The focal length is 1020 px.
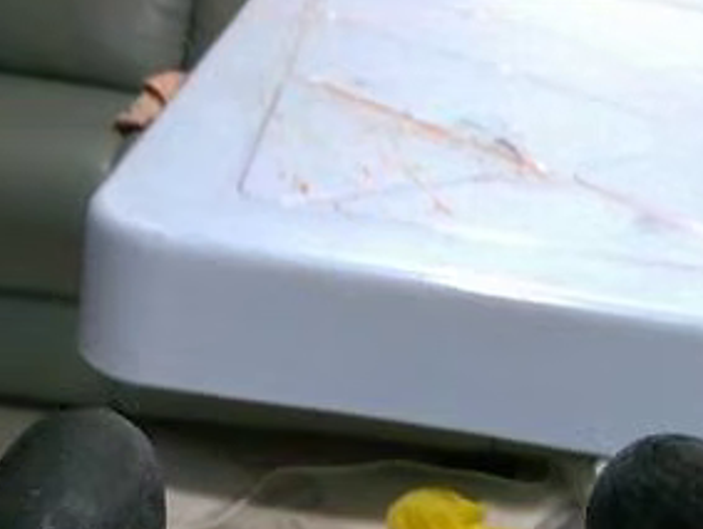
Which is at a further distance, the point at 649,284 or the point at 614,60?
the point at 614,60

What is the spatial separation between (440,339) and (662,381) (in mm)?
57

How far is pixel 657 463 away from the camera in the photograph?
0.307 ft

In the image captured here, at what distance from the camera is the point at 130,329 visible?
250mm

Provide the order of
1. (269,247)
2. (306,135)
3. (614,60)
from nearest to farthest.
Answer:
(269,247) < (306,135) < (614,60)

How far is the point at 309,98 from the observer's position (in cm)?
38.9

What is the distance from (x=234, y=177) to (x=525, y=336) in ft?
0.311

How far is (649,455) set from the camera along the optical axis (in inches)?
3.78

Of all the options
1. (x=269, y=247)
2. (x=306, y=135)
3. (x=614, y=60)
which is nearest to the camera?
(x=269, y=247)

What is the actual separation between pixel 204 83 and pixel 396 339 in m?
0.173

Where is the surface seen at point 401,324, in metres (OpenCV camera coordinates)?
(0.012, 0.015, 0.246)

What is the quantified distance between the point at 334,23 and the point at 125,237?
0.319 meters

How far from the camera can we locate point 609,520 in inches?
3.87

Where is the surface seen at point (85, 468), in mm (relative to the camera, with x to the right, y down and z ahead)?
(-23, 17, 84)

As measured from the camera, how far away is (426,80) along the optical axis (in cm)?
45.0

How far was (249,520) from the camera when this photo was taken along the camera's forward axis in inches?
48.09

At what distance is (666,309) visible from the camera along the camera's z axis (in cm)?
25.5

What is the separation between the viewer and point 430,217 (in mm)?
287

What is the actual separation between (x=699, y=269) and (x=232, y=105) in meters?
0.169

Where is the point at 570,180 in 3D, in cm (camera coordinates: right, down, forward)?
(7.3, -2.7, 34.7)

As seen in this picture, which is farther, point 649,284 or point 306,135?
point 306,135

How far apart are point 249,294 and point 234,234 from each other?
1.5cm
